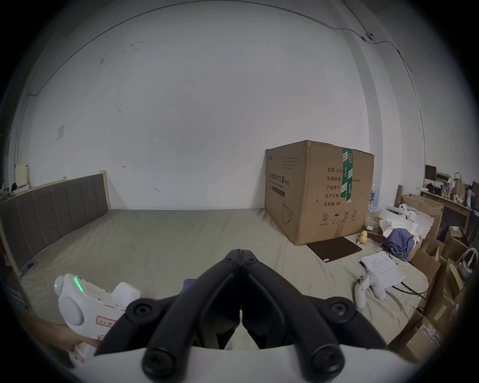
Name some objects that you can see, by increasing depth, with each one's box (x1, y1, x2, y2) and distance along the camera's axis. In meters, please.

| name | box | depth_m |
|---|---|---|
| dark brown flat board | [307, 237, 361, 263] | 0.554 |
| large cardboard box | [265, 141, 374, 245] | 0.580 |

